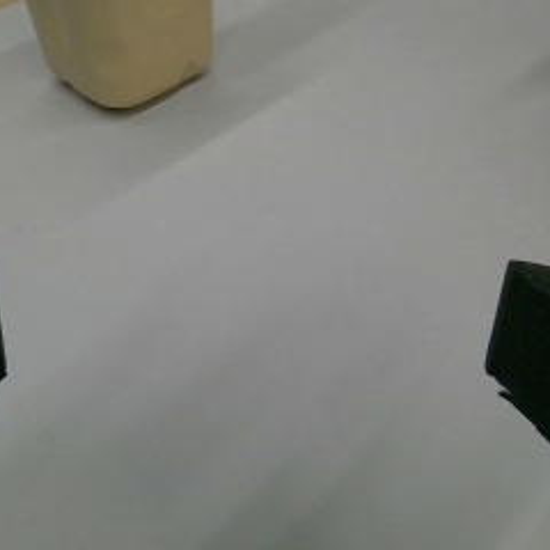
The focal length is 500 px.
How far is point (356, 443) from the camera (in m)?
0.16
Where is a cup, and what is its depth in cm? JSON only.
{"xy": [120, 46], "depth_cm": 24.4}
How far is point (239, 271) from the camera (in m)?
0.20
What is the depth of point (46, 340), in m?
0.18
